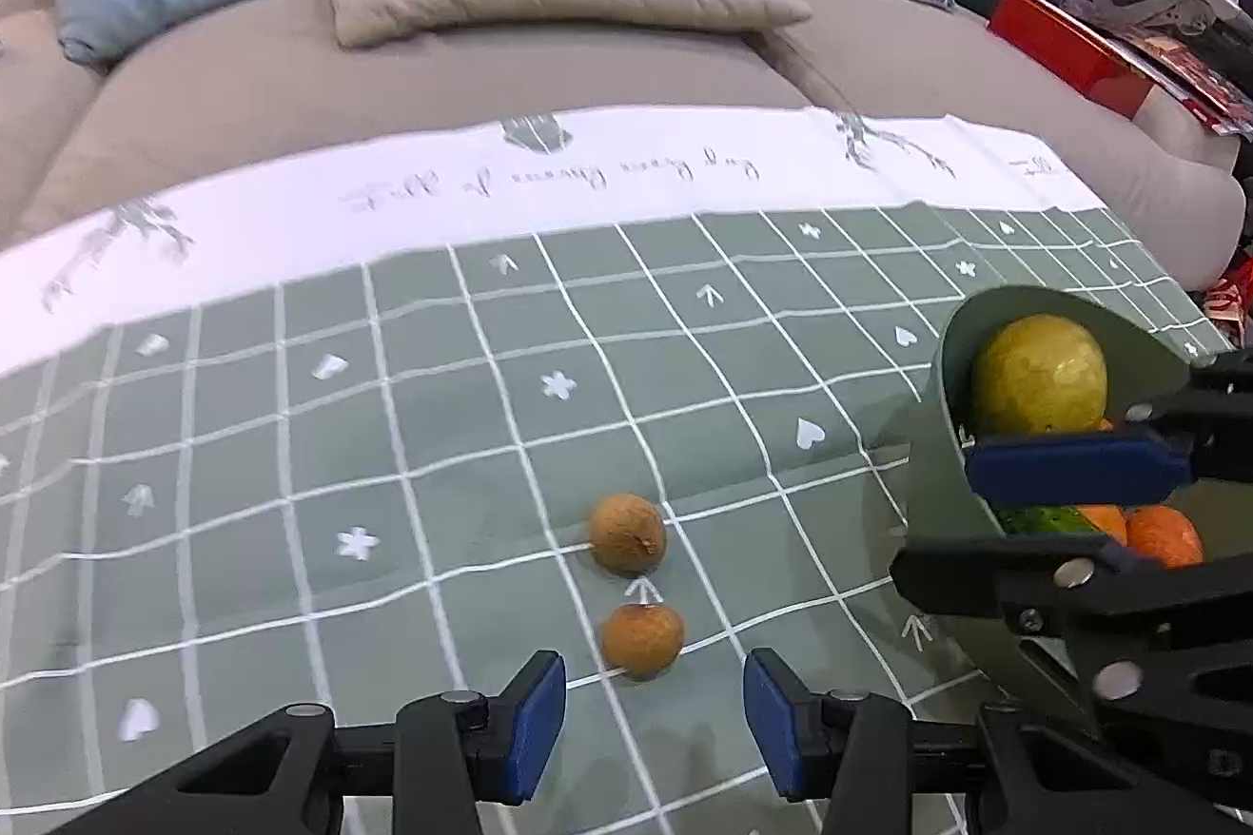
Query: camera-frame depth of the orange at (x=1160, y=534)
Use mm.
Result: approx. 257 mm
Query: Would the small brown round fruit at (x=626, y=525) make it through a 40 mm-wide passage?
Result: yes
